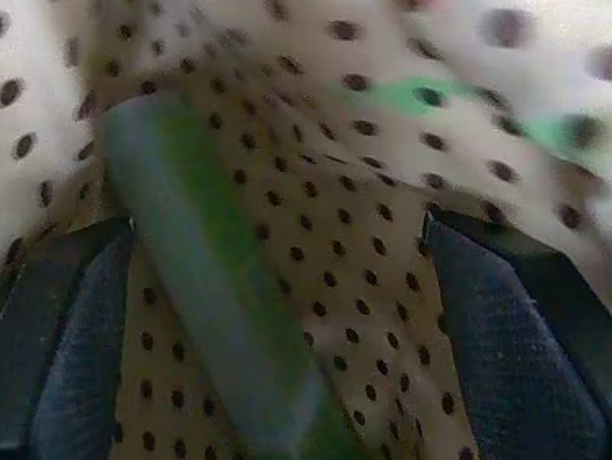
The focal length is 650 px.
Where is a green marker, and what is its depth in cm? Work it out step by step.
Location: (231, 313)
Opposite edges: (201, 363), (296, 318)
Apparent size = √((296 - 201)² + (363 - 318)²) = 105 px
Physical size ≈ 1.9 cm
Distance from the camera = focal length · physical size / apparent size = 650 · 1.9 / 105 = 11.8 cm
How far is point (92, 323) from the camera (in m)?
0.076
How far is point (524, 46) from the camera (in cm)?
6.2
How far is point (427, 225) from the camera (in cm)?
10.2
